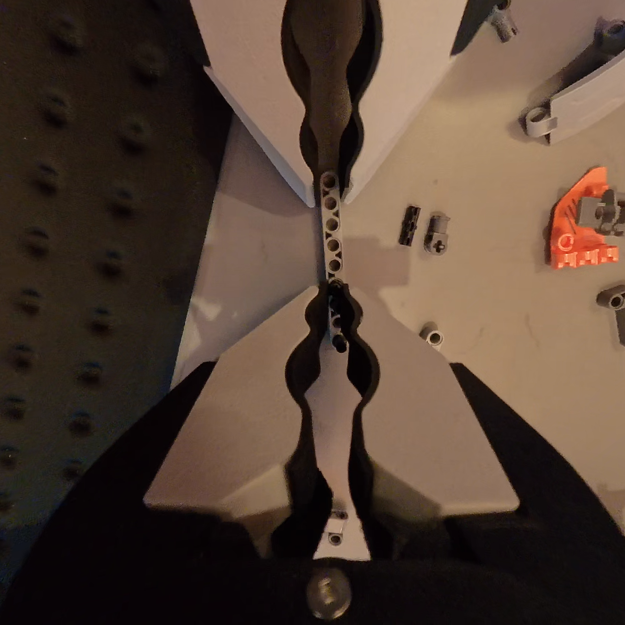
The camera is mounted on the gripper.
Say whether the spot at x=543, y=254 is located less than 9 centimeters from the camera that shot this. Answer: No
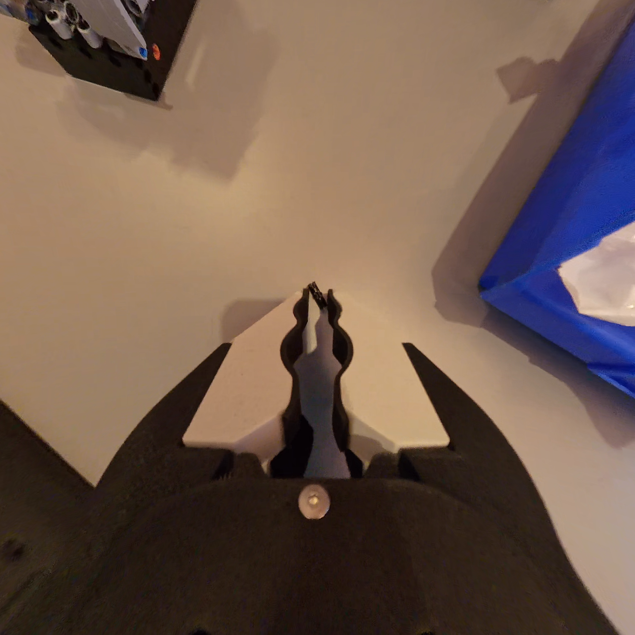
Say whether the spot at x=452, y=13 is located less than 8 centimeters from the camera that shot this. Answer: No
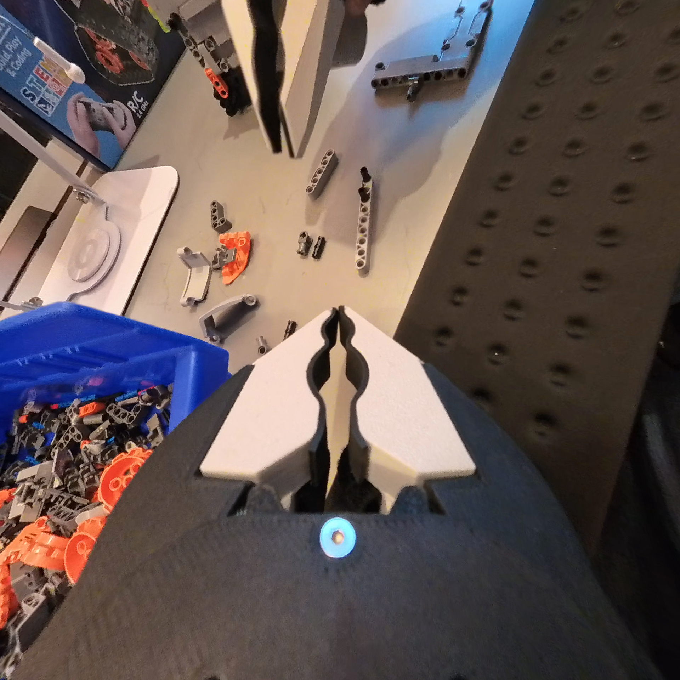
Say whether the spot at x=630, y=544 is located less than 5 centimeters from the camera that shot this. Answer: No
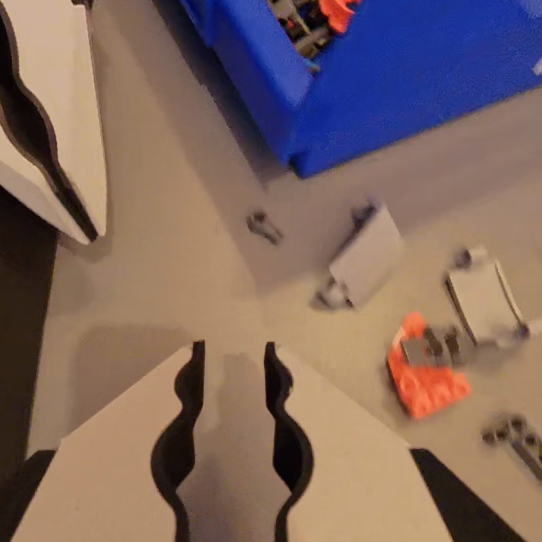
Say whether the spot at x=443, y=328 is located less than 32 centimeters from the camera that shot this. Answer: Yes
